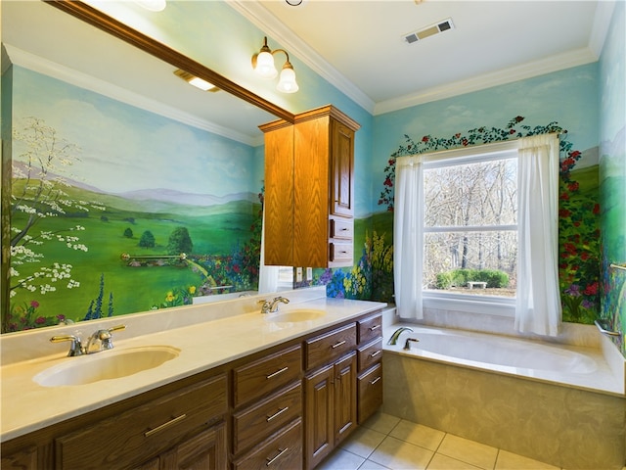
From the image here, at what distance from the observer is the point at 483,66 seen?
2691mm

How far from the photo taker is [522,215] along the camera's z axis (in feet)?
8.55

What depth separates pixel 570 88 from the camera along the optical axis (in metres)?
2.54

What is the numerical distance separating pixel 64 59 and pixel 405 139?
2858mm

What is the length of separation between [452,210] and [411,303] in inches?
39.7

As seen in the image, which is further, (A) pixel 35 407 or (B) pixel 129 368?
(B) pixel 129 368

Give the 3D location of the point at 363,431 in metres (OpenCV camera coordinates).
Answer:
(0.36, 1.40, 2.22)

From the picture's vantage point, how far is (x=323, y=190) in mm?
2172

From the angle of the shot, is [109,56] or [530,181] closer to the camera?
[109,56]

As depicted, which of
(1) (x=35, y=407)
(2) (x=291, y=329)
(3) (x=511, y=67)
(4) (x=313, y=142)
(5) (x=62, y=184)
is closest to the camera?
(1) (x=35, y=407)

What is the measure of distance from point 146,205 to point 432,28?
2250 mm

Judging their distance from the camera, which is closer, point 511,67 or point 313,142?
point 313,142

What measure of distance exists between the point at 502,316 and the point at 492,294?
0.21 metres

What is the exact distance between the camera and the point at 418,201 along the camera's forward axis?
122 inches

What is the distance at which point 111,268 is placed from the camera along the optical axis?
1.33m

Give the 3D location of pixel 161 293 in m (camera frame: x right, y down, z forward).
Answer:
(-0.74, 0.28, 1.52)

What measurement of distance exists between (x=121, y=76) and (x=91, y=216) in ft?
2.09

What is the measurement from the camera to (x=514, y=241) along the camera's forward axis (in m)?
2.79

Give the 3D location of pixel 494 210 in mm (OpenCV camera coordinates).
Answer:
(1690, -232, 2898)

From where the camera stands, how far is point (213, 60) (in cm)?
182

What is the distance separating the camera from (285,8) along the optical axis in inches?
79.7

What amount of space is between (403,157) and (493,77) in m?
1.01

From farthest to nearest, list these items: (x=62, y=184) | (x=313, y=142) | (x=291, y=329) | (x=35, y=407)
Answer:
1. (x=313, y=142)
2. (x=291, y=329)
3. (x=62, y=184)
4. (x=35, y=407)
